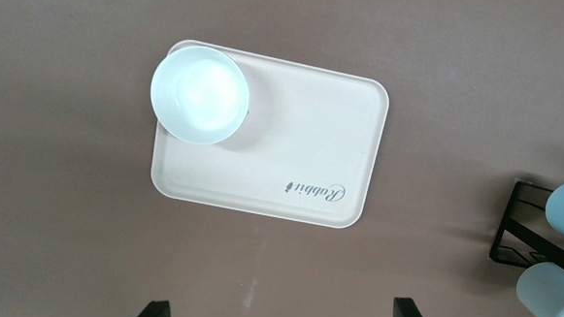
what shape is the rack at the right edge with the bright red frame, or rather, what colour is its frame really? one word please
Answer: black
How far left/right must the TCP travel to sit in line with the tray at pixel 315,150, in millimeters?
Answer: 20 mm to the right
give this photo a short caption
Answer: tabletop seen from above
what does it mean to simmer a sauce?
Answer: cook it gently just below boiling
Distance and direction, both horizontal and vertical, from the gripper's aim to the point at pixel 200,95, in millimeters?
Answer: 133 mm to the left; 124 mm up
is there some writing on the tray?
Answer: yes, near one corner
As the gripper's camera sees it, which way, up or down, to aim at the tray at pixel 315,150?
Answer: up
